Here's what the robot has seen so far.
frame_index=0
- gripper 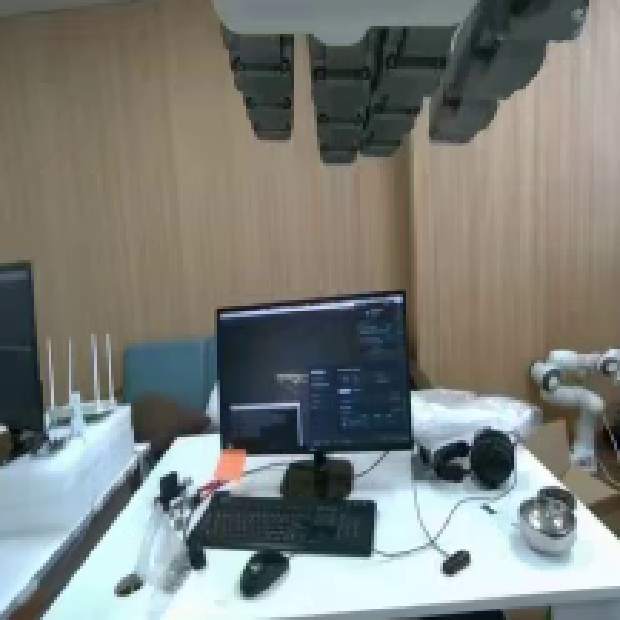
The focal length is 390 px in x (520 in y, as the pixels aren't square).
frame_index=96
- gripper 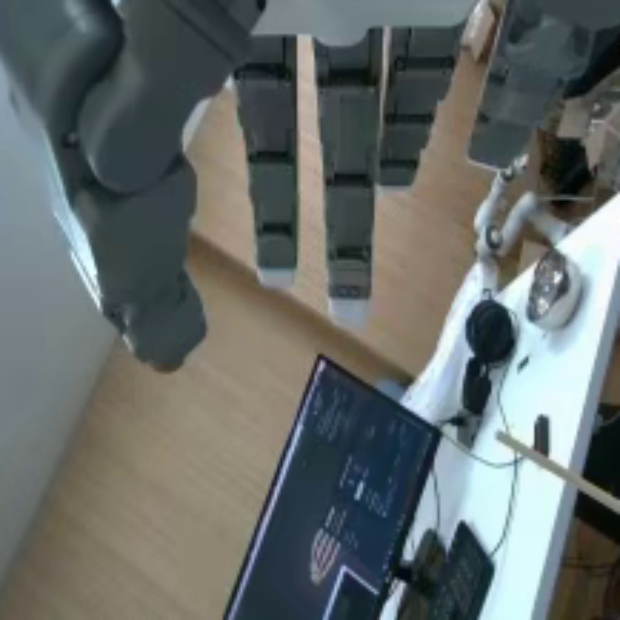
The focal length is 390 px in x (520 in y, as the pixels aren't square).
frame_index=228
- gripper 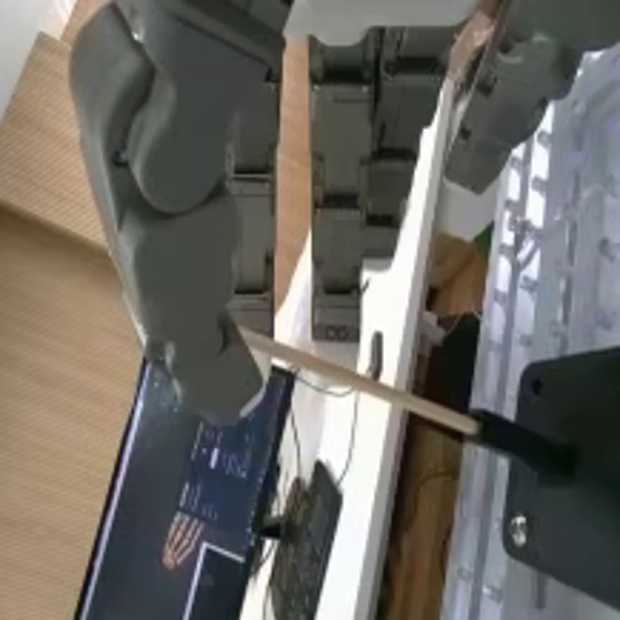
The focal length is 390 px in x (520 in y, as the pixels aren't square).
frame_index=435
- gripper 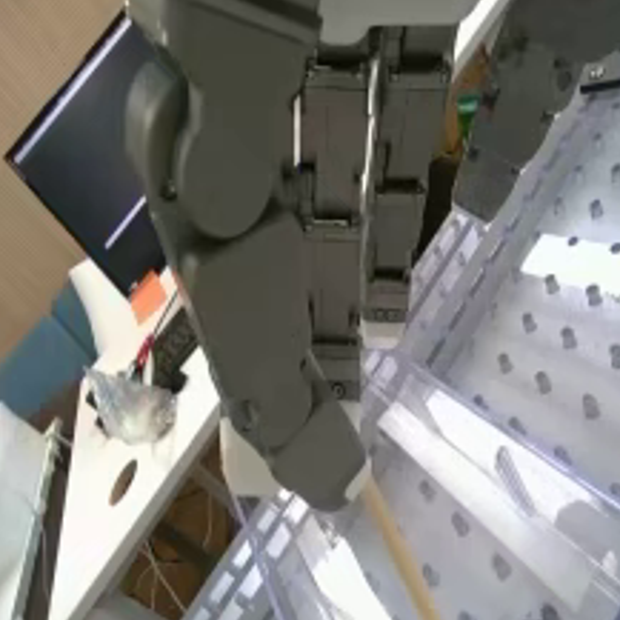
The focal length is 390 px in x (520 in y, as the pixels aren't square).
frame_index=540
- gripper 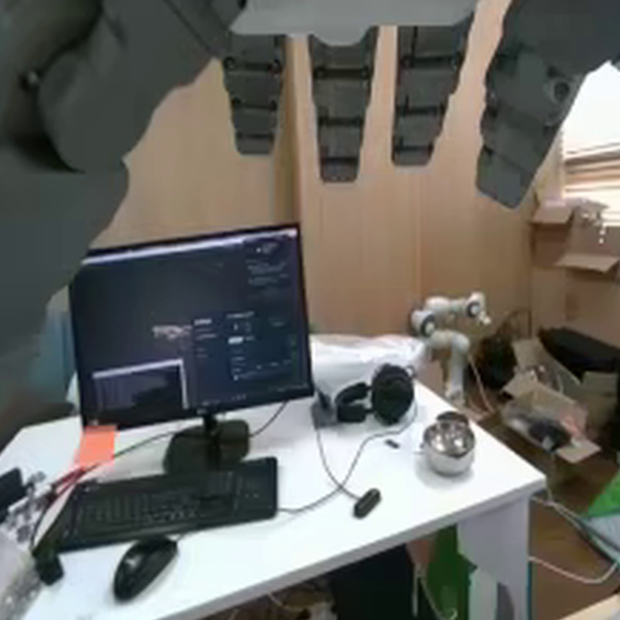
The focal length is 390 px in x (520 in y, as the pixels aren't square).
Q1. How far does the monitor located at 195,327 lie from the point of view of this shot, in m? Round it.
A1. Approx. 0.93 m.

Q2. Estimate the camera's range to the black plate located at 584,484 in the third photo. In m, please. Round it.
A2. Approx. 0.15 m.

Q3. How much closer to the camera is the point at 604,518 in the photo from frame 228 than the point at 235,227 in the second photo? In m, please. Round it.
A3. 2.47 m.

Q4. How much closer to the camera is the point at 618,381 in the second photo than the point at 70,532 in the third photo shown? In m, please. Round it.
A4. 0.62 m.

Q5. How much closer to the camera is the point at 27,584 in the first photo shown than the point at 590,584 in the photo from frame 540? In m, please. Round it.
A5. 0.65 m.

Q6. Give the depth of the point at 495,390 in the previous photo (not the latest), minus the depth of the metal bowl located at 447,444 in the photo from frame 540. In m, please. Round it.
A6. -0.51 m.

